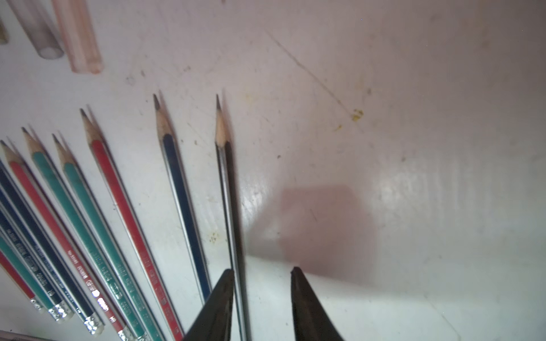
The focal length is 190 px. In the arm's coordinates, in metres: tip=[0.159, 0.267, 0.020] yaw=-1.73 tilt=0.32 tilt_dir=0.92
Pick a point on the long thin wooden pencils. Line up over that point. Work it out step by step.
Long thin wooden pencils: at (90, 211)
Going straight down, the gripper lands at: (271, 262)
Offset right in the image: about -0.125 m
Offset up in the image: about 0.012 m
Image right, in the arm's axes = (cos(yaw), sin(yaw)) = (cos(-1.73), sin(-1.73)) = (-0.159, -0.987)
Image up, in the arm's axes = (-sin(yaw), cos(yaw)) = (0.987, -0.159)
Move = offset right * image right + offset up * image up = -0.125 * (-0.159, -0.987) + 0.012 * (0.987, -0.159) = (0.032, 0.121) m
Goal = tip + move = (0.159, 0.267) + (0.032, 0.121) = (0.191, 0.388) m
Distance to move = sqrt(0.032^2 + 0.121^2) = 0.125 m
Lined up before the move (within 0.02 m)? 0.125 >= 0.02, so no
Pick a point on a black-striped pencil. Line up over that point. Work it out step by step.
Black-striped pencil: at (227, 183)
Going straight down, the gripper lands at: (271, 262)
Offset right in the image: about -0.022 m
Offset up in the image: about 0.042 m
Image right, in the arm's axes = (cos(yaw), sin(yaw)) = (cos(-1.73), sin(-1.73)) = (-0.159, -0.987)
Image up, in the arm's axes = (-sin(yaw), cos(yaw)) = (0.987, -0.159)
Move = offset right * image right + offset up * image up = -0.022 * (-0.159, -0.987) + 0.042 * (0.987, -0.159) = (0.045, 0.015) m
Goal = tip + move = (0.159, 0.267) + (0.045, 0.015) = (0.204, 0.282) m
Distance to move = sqrt(0.045^2 + 0.015^2) = 0.047 m
Lined up before the move (within 0.02 m)? 0.047 >= 0.02, so no
